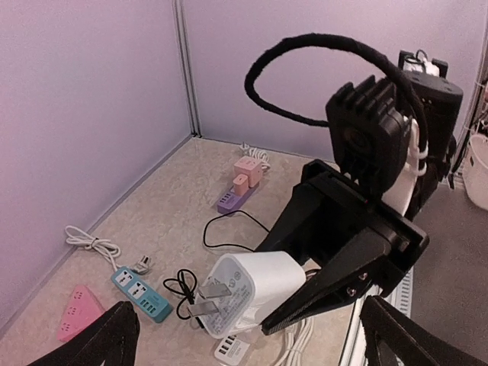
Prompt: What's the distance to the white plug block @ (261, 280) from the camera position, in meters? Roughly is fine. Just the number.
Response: 0.11

